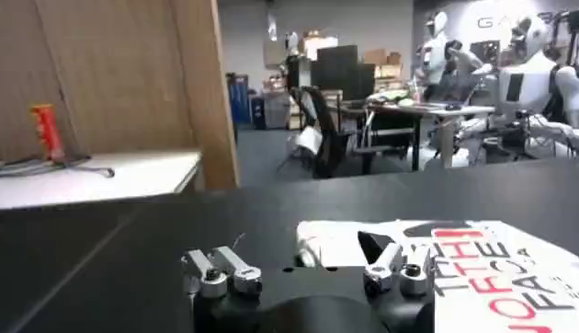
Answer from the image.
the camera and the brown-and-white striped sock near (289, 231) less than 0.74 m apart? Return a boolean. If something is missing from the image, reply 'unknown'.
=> unknown
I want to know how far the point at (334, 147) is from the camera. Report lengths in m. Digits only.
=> 1.76
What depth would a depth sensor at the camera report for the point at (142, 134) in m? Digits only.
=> 1.42
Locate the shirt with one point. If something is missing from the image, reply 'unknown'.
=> (457, 264)
